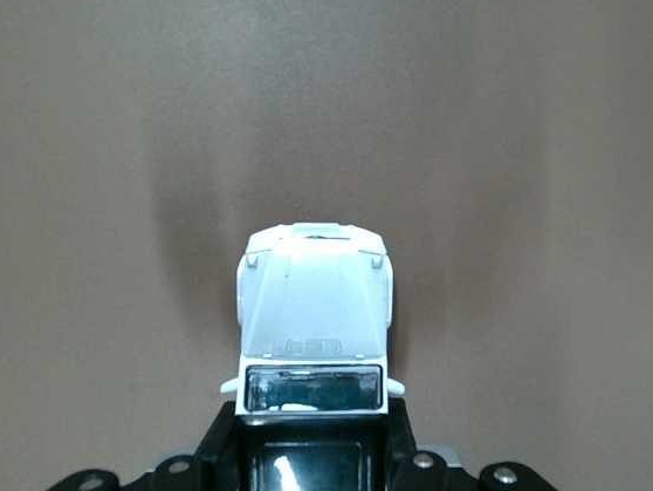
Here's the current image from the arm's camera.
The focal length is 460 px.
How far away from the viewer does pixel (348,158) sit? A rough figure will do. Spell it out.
Sixteen centimetres
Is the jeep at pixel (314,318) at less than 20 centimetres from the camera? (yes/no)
Yes
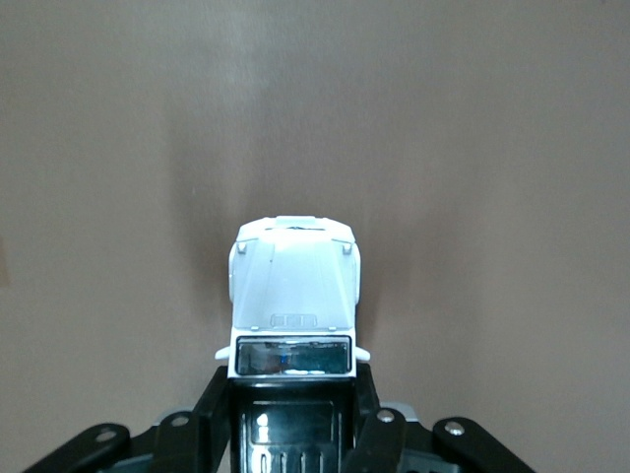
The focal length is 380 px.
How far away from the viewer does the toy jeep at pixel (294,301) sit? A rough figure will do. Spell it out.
Fourteen centimetres
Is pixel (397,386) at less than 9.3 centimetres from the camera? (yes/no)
No
